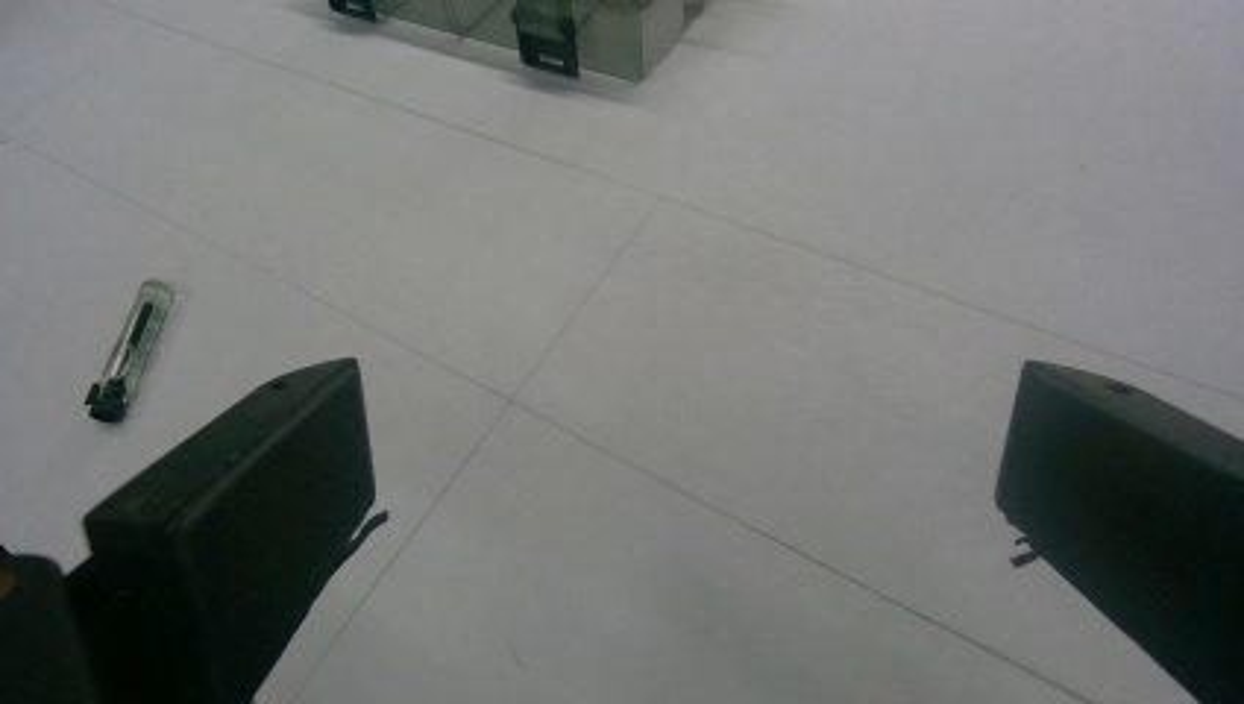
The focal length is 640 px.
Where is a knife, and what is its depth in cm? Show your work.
Location: (127, 350)
Edges: (100, 417), (167, 283)
Size in the image = √((167 − 100)² + (417 − 283)²) = 150 px
Actual size ≈ 5.2 cm
Distance from the camera = focal length × actual size ÷ size in the image = 640 × 5.2 ÷ 150 = 22.2 cm
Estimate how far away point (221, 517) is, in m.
0.060
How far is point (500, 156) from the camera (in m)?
0.251
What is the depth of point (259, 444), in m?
0.067
